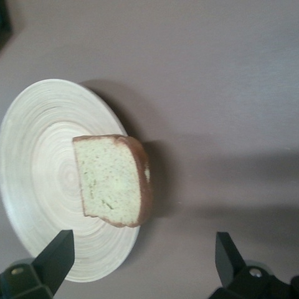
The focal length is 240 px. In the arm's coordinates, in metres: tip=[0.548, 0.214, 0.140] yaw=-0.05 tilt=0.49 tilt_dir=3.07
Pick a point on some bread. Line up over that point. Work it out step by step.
Bread: pixel (111, 181)
Going straight down, the gripper lands at: (208, 189)
Error right in the picture ≈ -0.099 m
Error up in the picture ≈ 0.012 m
Picture right, in the arm's axes = (cos(yaw), sin(yaw)) = (cos(-0.05), sin(-0.05)) = (0.999, -0.050)
Picture up, in the arm's axes = (-sin(yaw), cos(yaw)) = (0.050, 0.999)
Move = error right · picture right + error up · picture up = -0.099 · (0.999, -0.050) + 0.012 · (0.050, 0.999) = (-0.098, 0.017) m
Target = tip + move = (0.548, 0.214) + (-0.098, 0.017) = (0.450, 0.231) m
Length of the move = √((-0.098)² + 0.017²) = 0.099 m
Lined up before moving (within 0.02 m)? 0.099 ≥ 0.02, so no
